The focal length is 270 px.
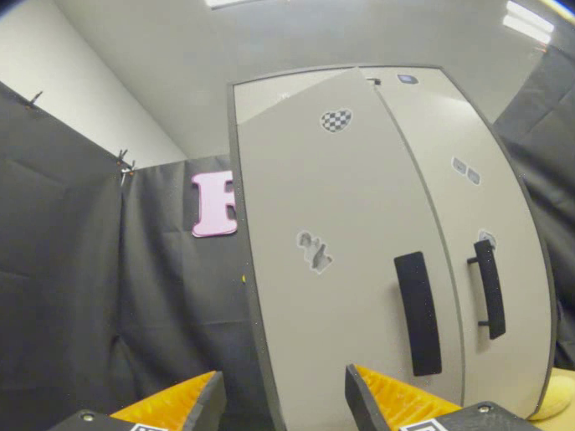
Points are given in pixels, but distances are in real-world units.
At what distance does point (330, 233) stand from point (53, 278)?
2.767 ft

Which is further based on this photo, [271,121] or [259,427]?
[259,427]

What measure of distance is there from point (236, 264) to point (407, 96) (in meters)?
0.81

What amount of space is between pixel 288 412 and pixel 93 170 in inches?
47.56

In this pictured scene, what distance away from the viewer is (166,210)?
105.8cm

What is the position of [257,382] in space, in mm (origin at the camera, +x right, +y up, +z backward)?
(-99, -647, -745)

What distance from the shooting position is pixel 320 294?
0.33 metres

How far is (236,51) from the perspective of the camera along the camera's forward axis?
5.675ft

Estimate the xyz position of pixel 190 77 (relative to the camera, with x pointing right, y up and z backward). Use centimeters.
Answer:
(-80.6, 136.5, -190.8)

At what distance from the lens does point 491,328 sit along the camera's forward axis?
22.6cm

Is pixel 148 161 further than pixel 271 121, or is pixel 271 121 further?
pixel 148 161

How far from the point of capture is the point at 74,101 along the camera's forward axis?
1.13 meters

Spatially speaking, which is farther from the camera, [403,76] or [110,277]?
[110,277]

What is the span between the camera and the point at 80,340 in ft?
1.90

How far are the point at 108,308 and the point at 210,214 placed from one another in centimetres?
59.1

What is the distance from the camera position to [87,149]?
3.019ft

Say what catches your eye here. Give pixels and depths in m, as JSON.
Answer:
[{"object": "cabinet doors", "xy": [352, 266], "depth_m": 0.328}]

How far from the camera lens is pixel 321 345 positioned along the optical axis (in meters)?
0.31
